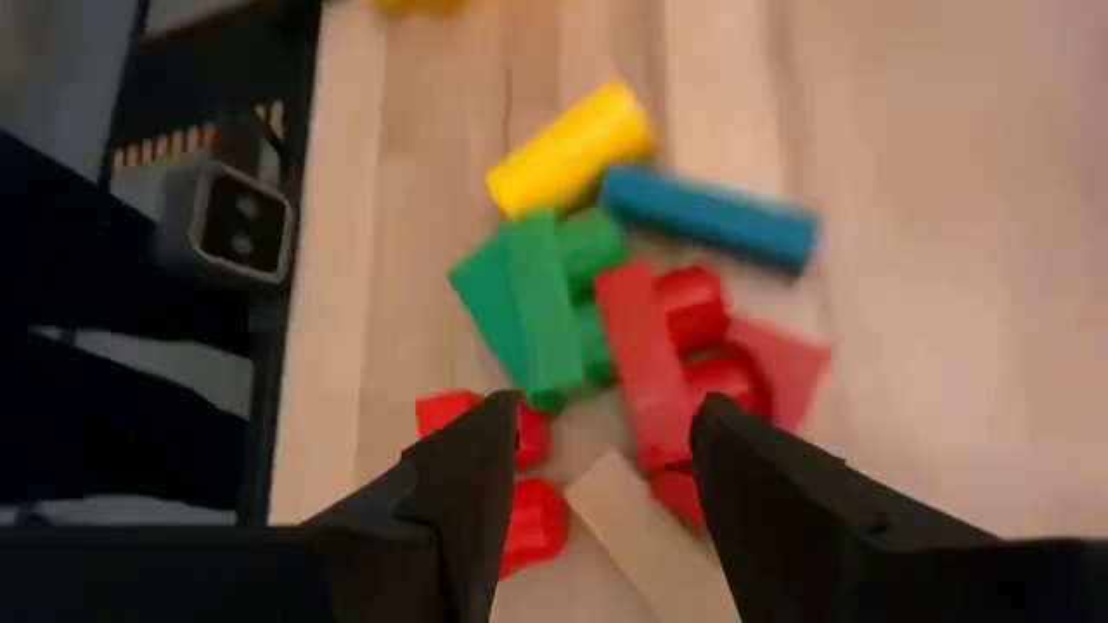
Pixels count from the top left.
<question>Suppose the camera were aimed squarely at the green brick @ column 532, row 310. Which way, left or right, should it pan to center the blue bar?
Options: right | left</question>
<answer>right</answer>
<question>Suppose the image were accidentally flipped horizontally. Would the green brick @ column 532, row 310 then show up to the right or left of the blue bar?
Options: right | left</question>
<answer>right</answer>
